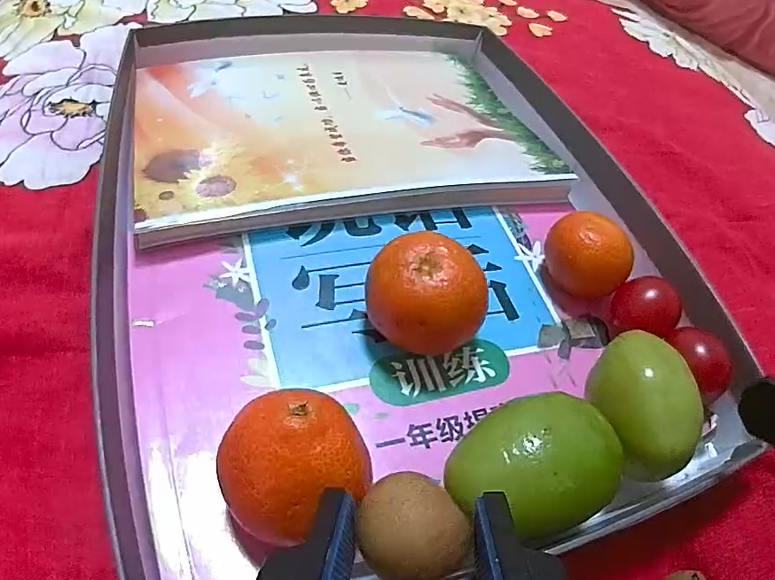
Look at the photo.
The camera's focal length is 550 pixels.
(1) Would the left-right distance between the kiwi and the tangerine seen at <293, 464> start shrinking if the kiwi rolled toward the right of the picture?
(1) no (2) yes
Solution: (1)
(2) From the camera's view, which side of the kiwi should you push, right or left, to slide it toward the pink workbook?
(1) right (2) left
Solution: (1)
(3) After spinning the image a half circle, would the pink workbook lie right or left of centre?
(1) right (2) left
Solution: (1)
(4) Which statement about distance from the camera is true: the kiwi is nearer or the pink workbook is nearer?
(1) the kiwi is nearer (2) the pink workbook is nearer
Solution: (1)
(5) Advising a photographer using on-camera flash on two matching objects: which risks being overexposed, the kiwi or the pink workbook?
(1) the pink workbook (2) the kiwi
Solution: (2)
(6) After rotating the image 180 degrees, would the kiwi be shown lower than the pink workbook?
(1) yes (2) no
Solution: (2)
